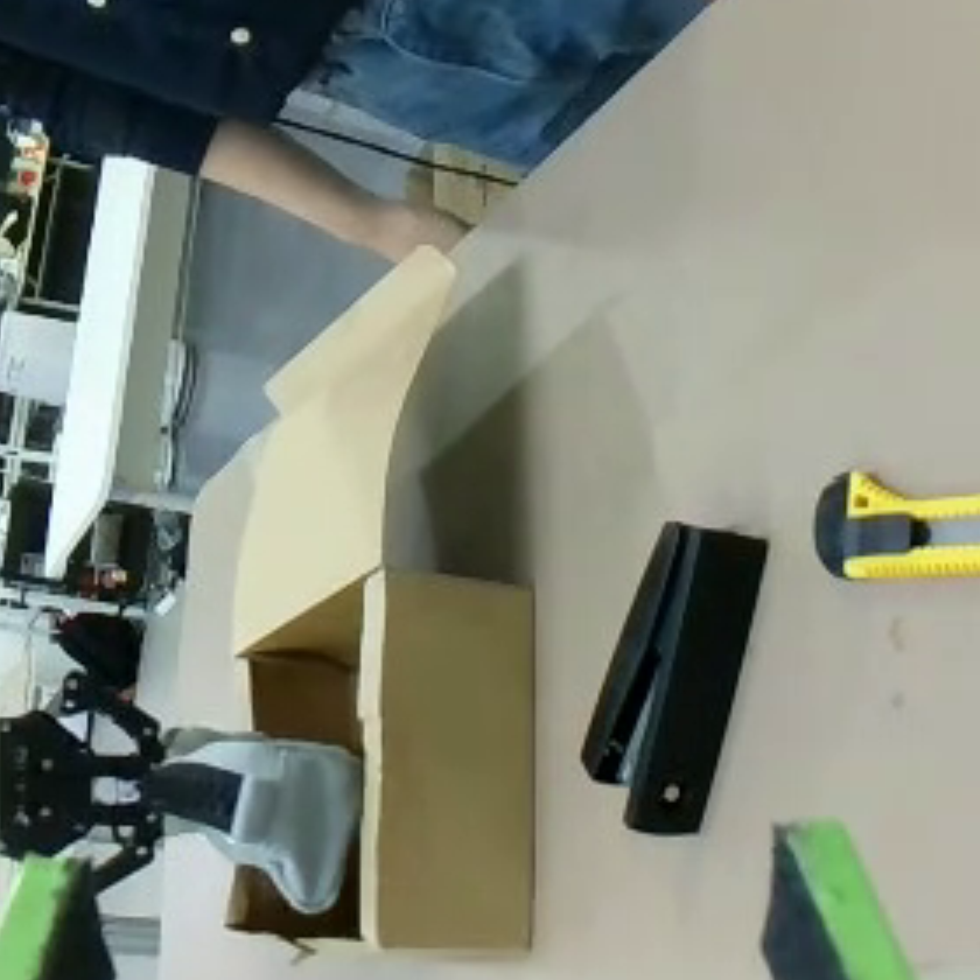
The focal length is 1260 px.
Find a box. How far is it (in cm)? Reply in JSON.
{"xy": [386, 663], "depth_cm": 59.3}
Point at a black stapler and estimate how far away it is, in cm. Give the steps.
Position in the image: (673, 673)
Edge pixels: (633, 826), (708, 531)
Apparent size = sqrt((708 - 633)^2 + (826 - 531)^2) = 304 px
Real size ≈ 11.8 cm
Depth = focal length * real size / apparent size = 1260 * 11.8 / 304 = 48.9 cm
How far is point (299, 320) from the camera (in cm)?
393.5
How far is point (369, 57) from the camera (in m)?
0.860
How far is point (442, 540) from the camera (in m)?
0.752
